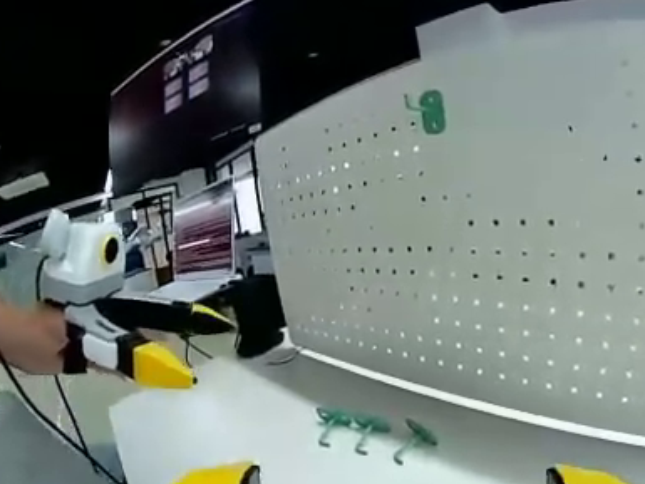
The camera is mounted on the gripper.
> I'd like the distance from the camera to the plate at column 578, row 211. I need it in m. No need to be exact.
0.22
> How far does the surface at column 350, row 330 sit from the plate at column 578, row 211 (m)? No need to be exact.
0.33
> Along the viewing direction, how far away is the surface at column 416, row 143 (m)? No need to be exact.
0.34
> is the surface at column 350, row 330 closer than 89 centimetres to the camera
yep
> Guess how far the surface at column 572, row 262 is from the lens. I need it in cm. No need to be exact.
23
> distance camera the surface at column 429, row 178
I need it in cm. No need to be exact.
33
